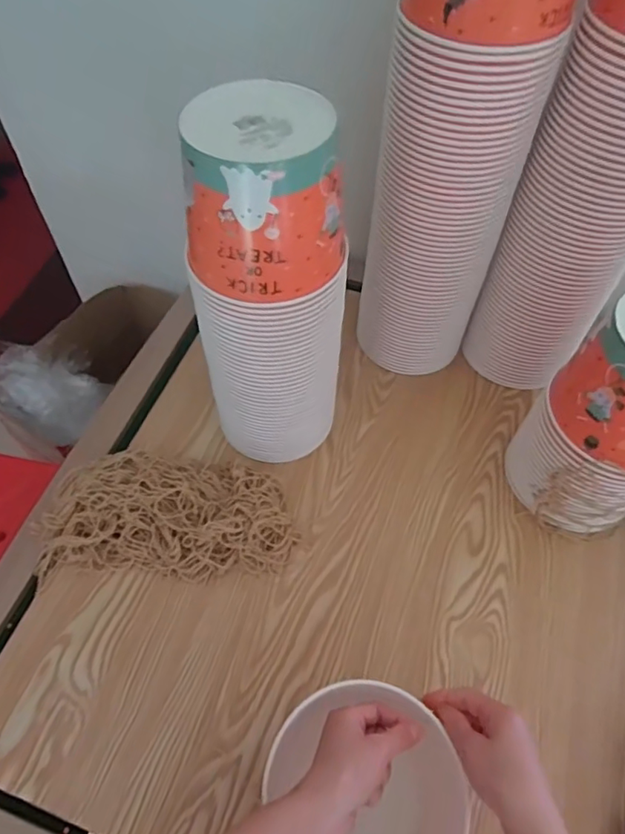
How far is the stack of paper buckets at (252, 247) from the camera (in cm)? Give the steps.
Edge pixels: (256, 79), (278, 462)
Physical size ≈ 41.9 cm
Apparent size = √((278 - 256)² + (462 - 79)²) = 384 px
Focal length ≈ 550 px
Depth = focal length × physical size / apparent size = 550 × 41.9 / 384 = 60.0 cm
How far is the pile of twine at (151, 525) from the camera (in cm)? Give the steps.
Edge pixels: (39, 523), (292, 521)
Physical size ≈ 31.3 cm
Apparent size = √((292 - 39)² + (523 - 521)²) = 253 px
Depth = focal length × physical size / apparent size = 550 × 31.3 / 253 = 68.0 cm
